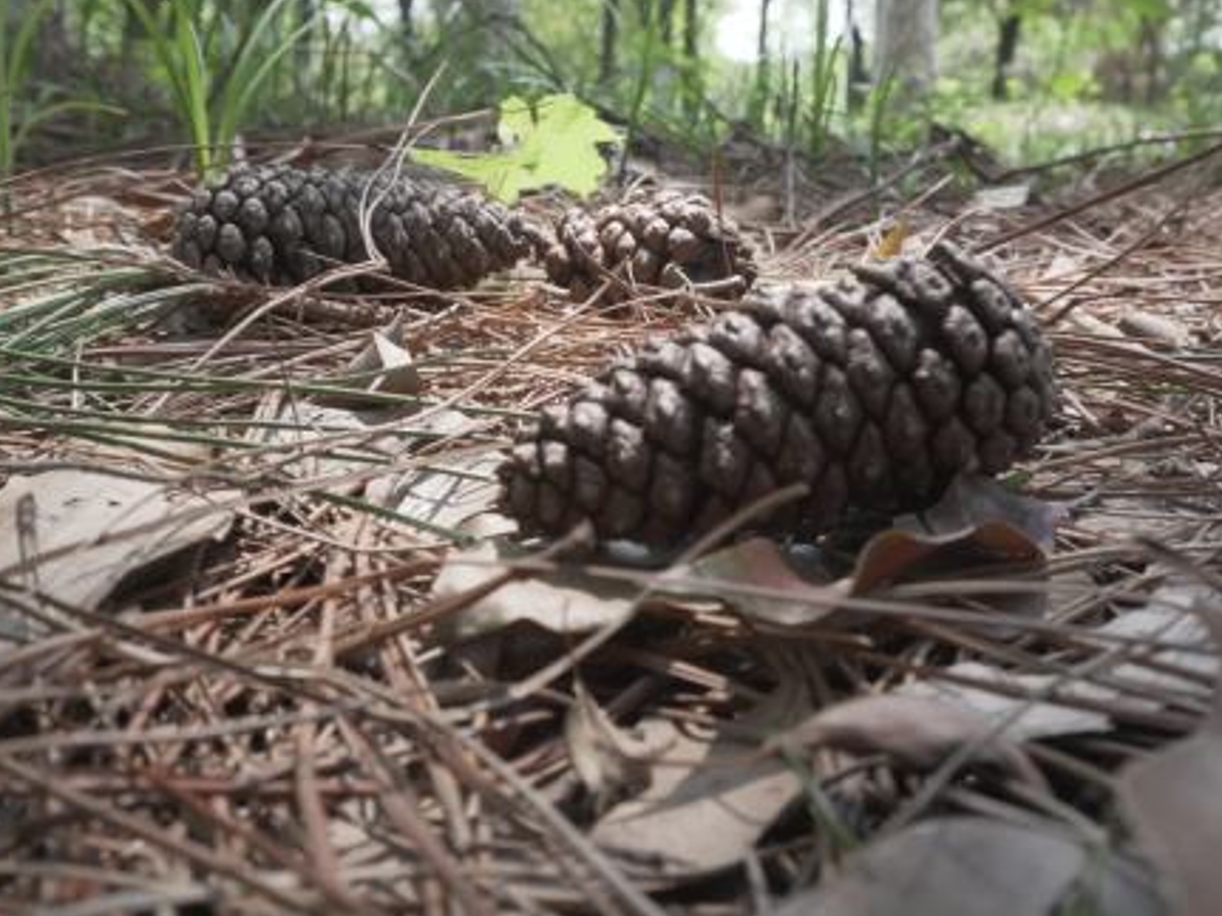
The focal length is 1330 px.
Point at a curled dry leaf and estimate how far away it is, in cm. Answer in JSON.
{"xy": [1024, 693], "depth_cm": 15.3}
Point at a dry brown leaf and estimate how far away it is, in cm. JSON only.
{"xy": [888, 557], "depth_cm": 17.1}
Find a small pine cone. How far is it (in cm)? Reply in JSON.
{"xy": [800, 409], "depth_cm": 18.6}
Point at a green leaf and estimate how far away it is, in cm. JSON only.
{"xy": [537, 148], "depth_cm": 33.5}
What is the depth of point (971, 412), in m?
0.194
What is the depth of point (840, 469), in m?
0.188
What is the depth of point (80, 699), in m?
0.158
